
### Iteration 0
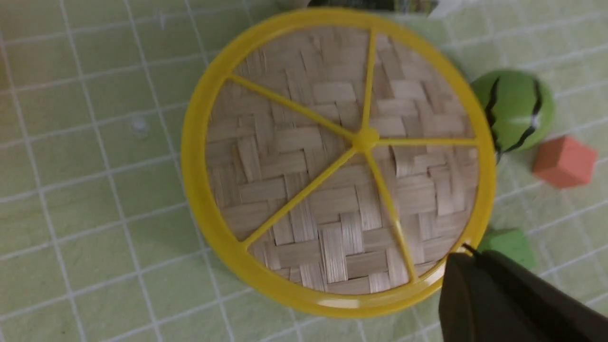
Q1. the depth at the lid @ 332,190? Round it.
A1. 11 in


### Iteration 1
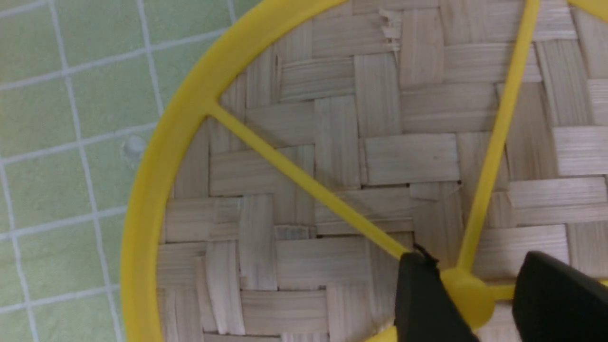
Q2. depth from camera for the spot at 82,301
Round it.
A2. 9 in

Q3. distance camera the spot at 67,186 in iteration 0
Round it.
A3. 13 in

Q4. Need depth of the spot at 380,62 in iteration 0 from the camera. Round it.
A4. 12 in

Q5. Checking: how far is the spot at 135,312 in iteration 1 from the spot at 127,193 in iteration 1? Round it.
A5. 4 in

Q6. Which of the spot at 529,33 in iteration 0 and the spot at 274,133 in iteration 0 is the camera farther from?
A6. the spot at 529,33 in iteration 0

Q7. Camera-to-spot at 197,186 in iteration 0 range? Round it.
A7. 10 in

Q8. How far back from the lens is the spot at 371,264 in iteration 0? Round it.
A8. 10 in

